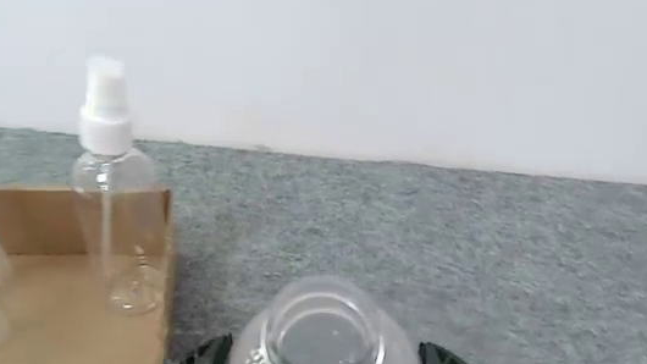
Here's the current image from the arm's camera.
Query: Does the bottle @ (x=120, y=198) measure less than 10 centimeters from side to side? Yes or no?
Result: Yes.
Query: I want to know how far the bottle @ (x=120, y=198) is from the cardboard box @ (x=73, y=358). I need it in centimeters. Leave out the unit.
Result: 10.4
